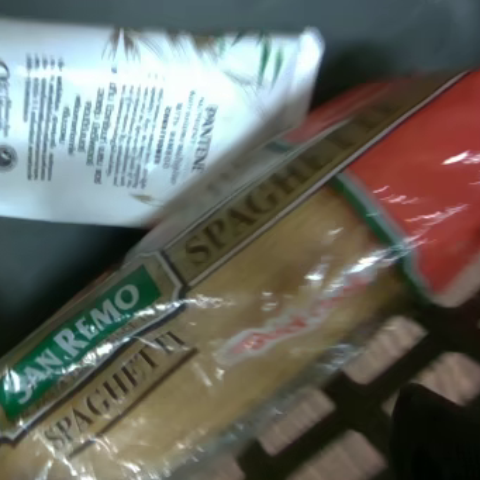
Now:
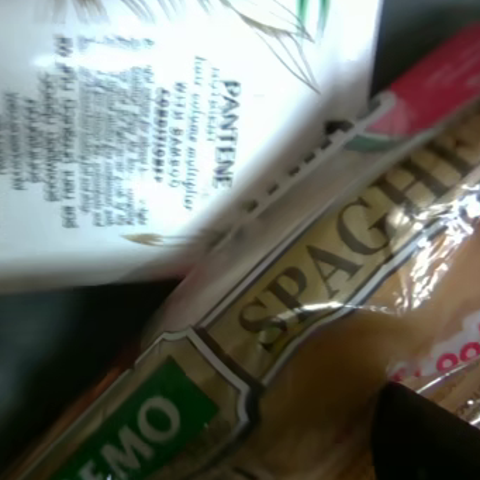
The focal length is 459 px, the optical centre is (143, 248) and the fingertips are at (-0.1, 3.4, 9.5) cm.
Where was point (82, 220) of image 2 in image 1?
[105, 180]
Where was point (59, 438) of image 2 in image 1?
[66, 309]
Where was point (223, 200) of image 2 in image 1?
[193, 181]
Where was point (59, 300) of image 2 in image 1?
[77, 232]
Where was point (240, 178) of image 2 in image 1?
[207, 167]
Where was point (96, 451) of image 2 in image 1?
[87, 312]
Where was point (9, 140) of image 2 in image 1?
[70, 123]
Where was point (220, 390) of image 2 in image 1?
[165, 284]
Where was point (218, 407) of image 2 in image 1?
[161, 293]
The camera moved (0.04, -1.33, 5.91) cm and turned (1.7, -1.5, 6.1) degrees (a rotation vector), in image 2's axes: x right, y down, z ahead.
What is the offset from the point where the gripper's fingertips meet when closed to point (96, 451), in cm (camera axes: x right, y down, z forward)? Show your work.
Same point in image 1: (87, 312)
Lens distortion: small
With the camera's turn undone = (87, 312) rotated by (-1.7, 1.5, -6.1) degrees = (107, 331)
Parallax in y = 331 − 451 = -120 px
Pixels from centre = 331 − 248 = 83 px
Depth = (focal length × move down − pixels from centre × move ahead) ÷ parallax = (459 × (-1.33) − 83 × 5.91) ÷ (-120) = (-610.47 − 490.53) ÷ (-120) = -1101 ÷ (-120) = 9.2 cm
Right of the camera = (x − centre x) × depth ÷ focal length = (96 − 143) × 9.2 ÷ 459 = -0.9 cm
Down from the camera = (y − centre y) × depth ÷ focal length = (451 − 248) × 9.2 ÷ 459 = 4.1 cm
From the fingertips = (right, down, depth) − fingertips = (-0.9, 4.1, 9.2) − (-0.1, 3.4, 9.5) = (-0.8, 0.7, -0.3) cm
Between the fingers? yes
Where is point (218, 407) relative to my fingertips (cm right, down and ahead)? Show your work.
Same point in image 1: (161, 293)
Lens distortion: small
With the camera's turn undone = (161, 293) rotated by (-1.7, 1.5, -6.1) degrees = (179, 304)
Parallax in y = 304 − 407 = -103 px
Pixels from centre = 304 − 248 = 56 px
Depth = (focal length × move down − pixels from centre × move ahead) ÷ parallax = (459 × (-1.33) − 56 × 5.91) ÷ (-103) = (-610.47 − 330.96) ÷ (-103) = -941.43 ÷ (-103) = 9.1 cm
Right of the camera = (x − centre x) × depth ÷ focal length = (218 − 143) × 9.1 ÷ 459 = 1.5 cm
Down from the camera = (y − centre y) × depth ÷ focal length = (407 − 248) × 9.1 ÷ 459 = 3.2 cm
From the fingertips = (right, down, depth) − fingertips = (1.5, 3.2, 9.1) − (-0.1, 3.4, 9.5) = (1.6, -0.2, -0.4) cm
Between the fingers? yes
